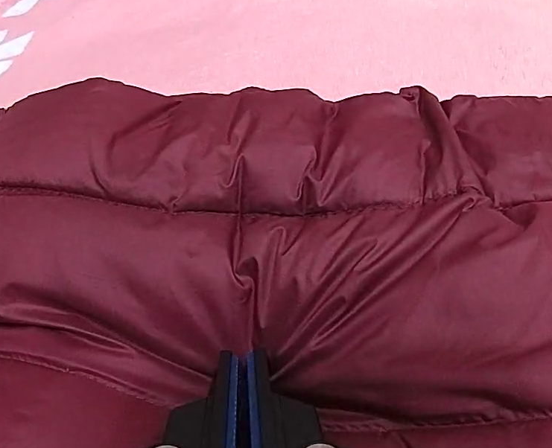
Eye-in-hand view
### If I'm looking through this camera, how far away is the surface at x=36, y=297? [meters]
Approximately 0.123 m.

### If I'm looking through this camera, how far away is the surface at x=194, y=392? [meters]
Approximately 0.111 m.

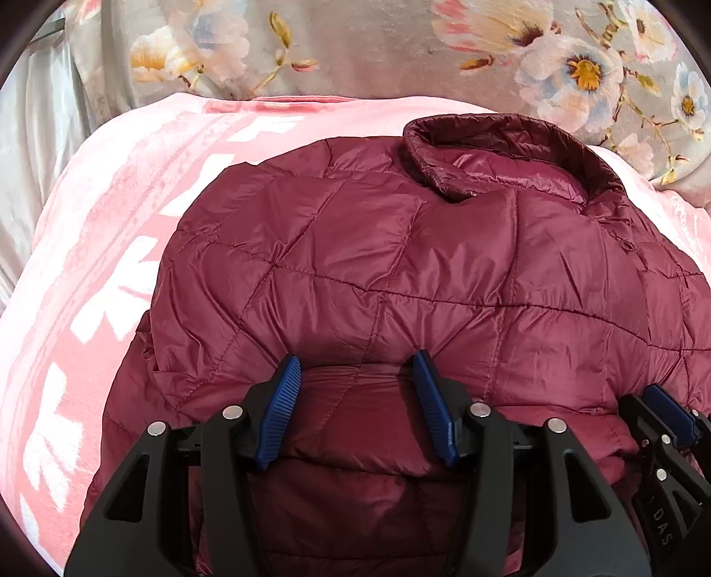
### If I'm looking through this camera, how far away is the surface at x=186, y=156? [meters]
Approximately 0.280 m.

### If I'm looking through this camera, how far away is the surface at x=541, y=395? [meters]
Approximately 0.087 m.

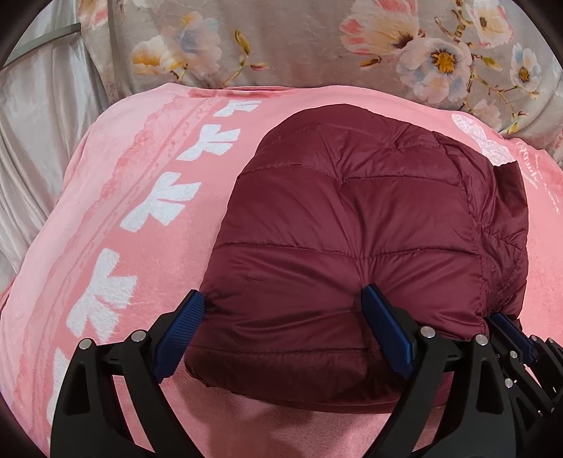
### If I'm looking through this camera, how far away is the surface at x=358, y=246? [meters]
Approximately 0.114 m.

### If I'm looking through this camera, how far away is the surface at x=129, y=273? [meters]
Approximately 0.182 m.

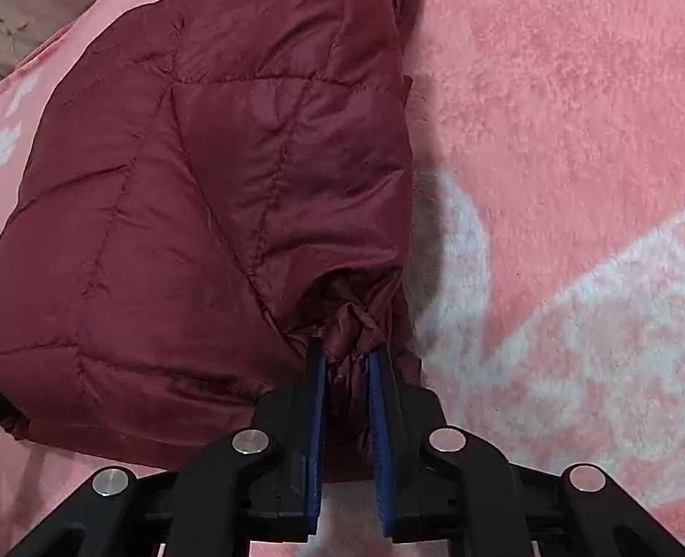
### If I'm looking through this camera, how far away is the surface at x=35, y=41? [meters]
Approximately 0.609 m.

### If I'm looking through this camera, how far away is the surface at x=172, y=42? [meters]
Approximately 0.165 m.

